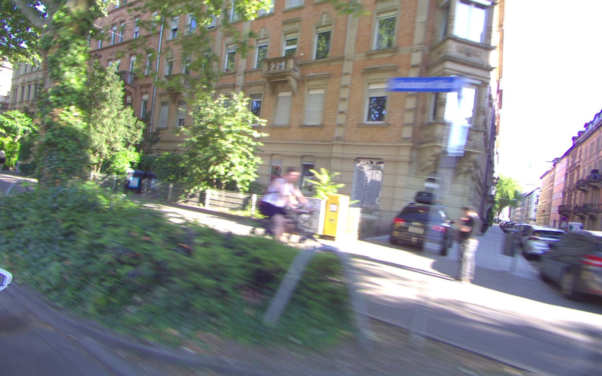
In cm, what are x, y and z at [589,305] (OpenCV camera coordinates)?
(536, 196, 577)

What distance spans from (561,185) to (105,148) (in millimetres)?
77001

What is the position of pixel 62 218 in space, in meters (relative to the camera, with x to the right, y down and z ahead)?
(-3.34, 0.30, 4.30)

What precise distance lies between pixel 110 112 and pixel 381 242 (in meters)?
18.9

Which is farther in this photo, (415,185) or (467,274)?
(415,185)

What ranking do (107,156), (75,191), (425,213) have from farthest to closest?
1. (107,156)
2. (425,213)
3. (75,191)

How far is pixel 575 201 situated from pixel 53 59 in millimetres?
64891

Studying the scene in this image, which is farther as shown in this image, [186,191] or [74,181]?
[186,191]

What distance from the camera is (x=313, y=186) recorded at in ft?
56.2

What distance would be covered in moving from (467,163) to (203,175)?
12.2 m

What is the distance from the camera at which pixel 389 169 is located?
585 inches

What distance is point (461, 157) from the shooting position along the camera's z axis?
1442 cm

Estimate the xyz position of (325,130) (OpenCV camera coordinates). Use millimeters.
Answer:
(1277, -3500, 16978)

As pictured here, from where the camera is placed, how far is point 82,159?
662 cm

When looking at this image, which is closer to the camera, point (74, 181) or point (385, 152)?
point (74, 181)

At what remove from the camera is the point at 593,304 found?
5965 mm

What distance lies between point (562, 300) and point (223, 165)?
11.0 meters

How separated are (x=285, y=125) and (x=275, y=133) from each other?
81cm

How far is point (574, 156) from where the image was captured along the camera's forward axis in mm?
53197

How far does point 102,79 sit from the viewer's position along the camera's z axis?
929 cm

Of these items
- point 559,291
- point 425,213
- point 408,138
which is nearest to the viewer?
point 559,291

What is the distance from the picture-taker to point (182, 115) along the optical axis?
2396cm

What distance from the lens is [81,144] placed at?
660 cm
